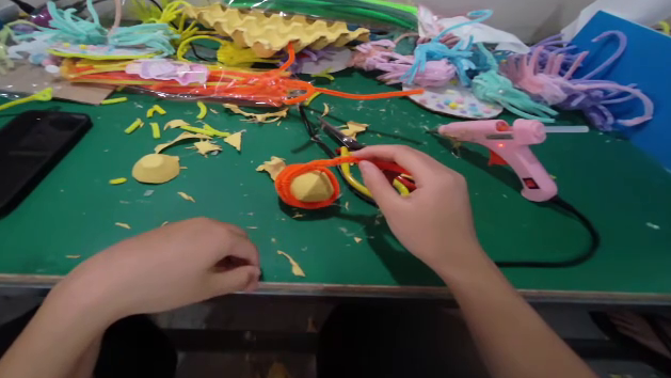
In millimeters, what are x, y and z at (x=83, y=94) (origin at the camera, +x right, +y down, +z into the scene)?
(-323, -152, 368)

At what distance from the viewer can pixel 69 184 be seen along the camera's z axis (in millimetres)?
299

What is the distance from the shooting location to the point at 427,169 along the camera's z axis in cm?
24.7

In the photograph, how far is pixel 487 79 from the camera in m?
0.483

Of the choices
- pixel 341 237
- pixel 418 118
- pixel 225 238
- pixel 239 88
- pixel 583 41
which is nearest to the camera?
pixel 225 238

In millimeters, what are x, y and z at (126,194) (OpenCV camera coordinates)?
(-194, 9, 303)

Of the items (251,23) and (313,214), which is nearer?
(313,214)

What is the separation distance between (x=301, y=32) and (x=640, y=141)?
0.493 m

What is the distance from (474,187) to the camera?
399 mm

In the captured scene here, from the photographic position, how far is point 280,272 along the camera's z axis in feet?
0.952

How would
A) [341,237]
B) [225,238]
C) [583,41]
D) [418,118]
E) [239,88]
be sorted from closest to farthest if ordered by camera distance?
1. [225,238]
2. [341,237]
3. [239,88]
4. [418,118]
5. [583,41]

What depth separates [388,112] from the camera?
1.515ft

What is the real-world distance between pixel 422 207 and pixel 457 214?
21mm

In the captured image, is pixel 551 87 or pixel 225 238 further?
pixel 551 87

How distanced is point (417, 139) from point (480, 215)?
128mm

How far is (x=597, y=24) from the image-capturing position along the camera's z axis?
51.9 centimetres

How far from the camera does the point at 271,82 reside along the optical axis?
1.245ft

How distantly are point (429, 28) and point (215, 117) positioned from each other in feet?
1.295

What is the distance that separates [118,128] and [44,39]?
0.274 metres

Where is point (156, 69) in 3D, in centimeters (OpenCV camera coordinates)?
(-23.4, -20.0, 38.1)

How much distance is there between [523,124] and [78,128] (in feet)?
1.525

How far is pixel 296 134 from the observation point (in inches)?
15.63
